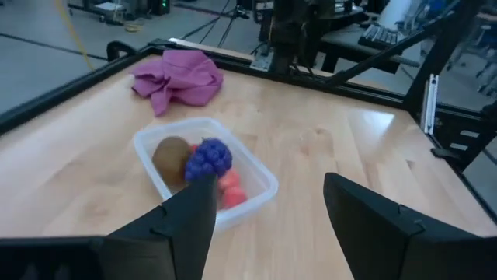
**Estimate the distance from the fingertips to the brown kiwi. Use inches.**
9.0

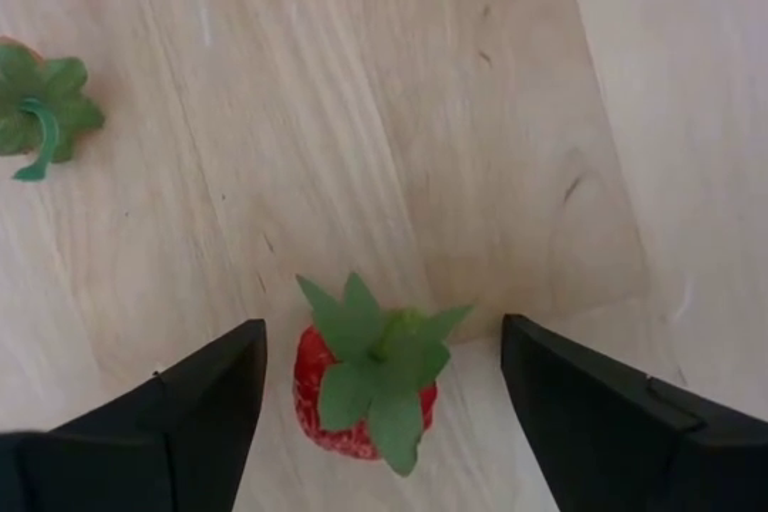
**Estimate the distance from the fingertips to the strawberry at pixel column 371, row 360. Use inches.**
0.5

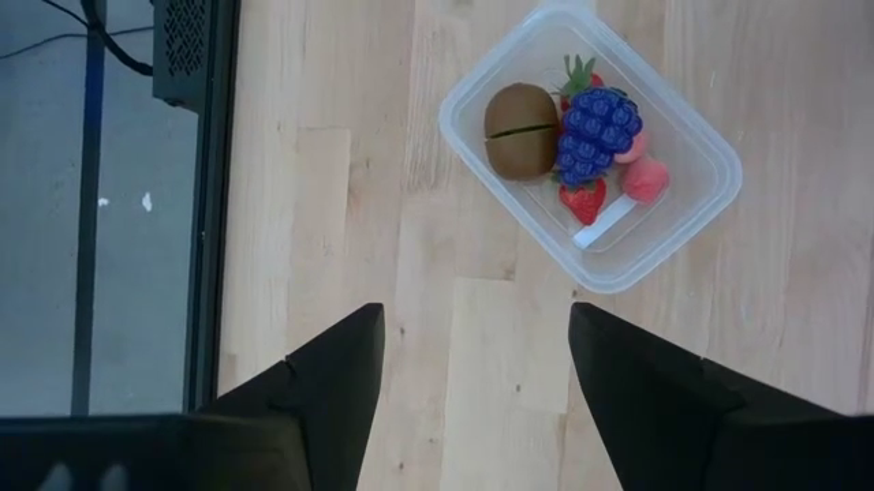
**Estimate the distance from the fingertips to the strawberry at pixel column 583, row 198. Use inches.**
8.5

